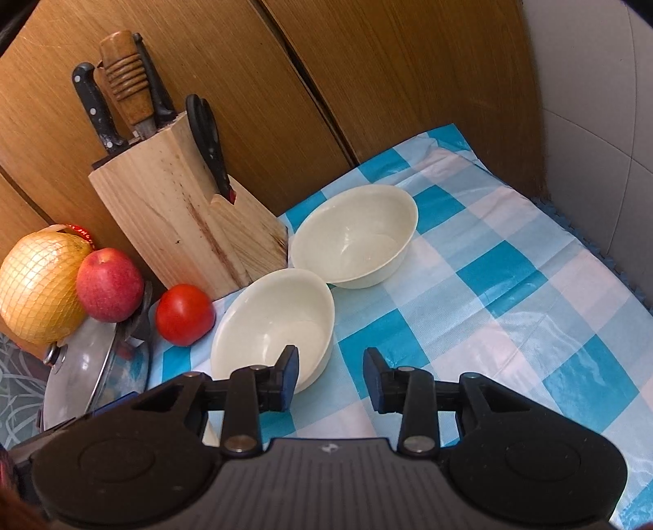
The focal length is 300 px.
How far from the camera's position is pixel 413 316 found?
8.88 inches

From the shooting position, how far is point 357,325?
0.24 meters

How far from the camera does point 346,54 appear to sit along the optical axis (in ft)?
0.89

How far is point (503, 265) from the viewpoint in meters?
0.21

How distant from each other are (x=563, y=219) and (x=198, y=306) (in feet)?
2.22

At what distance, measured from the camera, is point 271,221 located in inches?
13.66

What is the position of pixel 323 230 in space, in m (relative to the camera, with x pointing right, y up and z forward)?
(-0.005, 0.051, 0.288)

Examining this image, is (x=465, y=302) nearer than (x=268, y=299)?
Yes

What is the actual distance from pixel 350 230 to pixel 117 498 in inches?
10.87

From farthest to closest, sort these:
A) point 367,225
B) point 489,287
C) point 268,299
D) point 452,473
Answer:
1. point 367,225
2. point 268,299
3. point 489,287
4. point 452,473

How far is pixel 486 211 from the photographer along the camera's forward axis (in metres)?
0.25

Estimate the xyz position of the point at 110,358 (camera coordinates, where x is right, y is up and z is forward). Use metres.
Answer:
(-0.231, -0.079, 0.254)

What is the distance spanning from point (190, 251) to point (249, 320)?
11.0 cm

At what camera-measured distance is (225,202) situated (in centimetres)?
28.0

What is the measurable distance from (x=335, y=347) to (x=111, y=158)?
0.884 feet

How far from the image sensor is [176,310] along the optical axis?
0.29 metres

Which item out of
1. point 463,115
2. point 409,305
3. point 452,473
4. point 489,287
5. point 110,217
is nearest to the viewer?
point 452,473

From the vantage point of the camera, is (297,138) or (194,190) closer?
(194,190)

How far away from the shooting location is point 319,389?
0.22m

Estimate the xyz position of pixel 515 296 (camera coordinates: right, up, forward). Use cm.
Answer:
(13.6, -0.9, 19.3)

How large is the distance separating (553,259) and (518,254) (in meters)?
0.03

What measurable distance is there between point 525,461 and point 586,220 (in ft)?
2.04

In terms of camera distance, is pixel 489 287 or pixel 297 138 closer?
pixel 489 287
